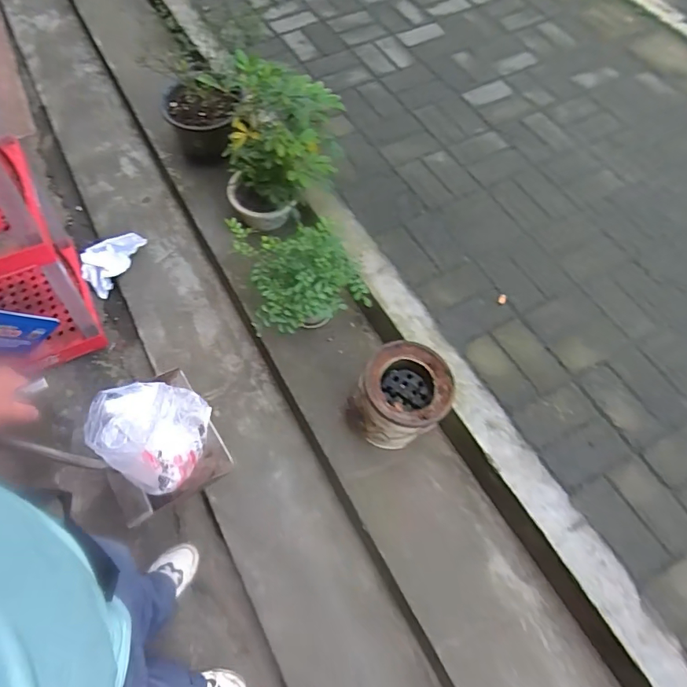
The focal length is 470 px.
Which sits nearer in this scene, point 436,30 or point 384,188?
point 384,188

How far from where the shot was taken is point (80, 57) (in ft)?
5.894

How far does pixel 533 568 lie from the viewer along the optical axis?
110.4 cm

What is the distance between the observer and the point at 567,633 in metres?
1.064

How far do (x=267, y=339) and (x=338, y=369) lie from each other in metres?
0.212

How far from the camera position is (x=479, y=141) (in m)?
1.461

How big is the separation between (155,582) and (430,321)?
36.03 inches

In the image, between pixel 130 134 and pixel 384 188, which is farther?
pixel 130 134

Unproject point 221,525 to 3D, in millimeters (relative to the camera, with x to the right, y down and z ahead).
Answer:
(-324, 471, 1212)

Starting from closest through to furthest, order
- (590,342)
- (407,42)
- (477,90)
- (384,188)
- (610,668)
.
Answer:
(610,668)
(590,342)
(384,188)
(477,90)
(407,42)

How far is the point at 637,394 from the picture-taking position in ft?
3.777

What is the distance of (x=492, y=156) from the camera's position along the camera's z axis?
4.689 feet

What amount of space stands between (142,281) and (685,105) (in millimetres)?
1632

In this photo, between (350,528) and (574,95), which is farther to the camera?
(574,95)

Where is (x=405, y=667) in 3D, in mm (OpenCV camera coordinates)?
(124, 711, 1112)

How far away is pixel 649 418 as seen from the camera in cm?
113.4

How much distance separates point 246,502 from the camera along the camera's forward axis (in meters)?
1.237

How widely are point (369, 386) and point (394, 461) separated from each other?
258mm

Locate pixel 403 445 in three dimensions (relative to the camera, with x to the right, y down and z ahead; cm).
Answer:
(13.3, 24.5, 120.2)

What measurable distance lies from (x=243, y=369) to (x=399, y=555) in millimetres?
628

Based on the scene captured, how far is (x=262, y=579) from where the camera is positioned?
1184 millimetres

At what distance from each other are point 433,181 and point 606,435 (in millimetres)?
782

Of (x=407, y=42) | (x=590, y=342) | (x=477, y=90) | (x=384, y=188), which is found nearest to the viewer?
(x=590, y=342)
